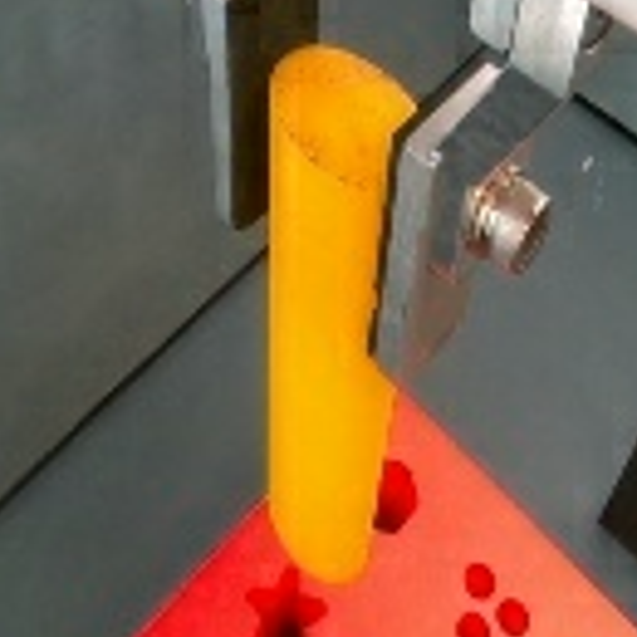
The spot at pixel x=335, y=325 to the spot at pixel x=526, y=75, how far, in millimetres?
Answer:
About 52 mm apart.
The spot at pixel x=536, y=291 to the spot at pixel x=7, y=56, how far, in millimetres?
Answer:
About 346 mm apart.
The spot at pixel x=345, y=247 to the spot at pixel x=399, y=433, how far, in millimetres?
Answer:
About 272 mm apart.
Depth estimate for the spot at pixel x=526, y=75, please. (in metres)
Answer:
Roughly 0.12 m from the viewpoint.
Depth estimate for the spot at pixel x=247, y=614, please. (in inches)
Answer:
I'd say 14 in.
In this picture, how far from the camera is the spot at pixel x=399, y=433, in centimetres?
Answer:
About 40 cm from the camera.
